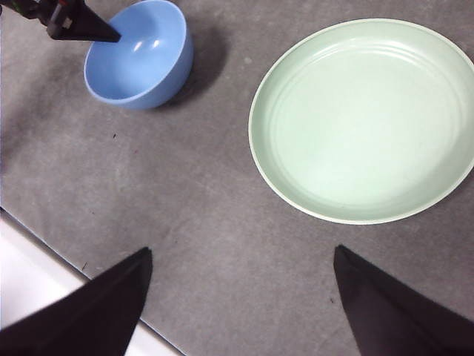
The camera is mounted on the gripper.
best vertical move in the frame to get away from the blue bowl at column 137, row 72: down
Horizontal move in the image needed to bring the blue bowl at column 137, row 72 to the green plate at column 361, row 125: right.
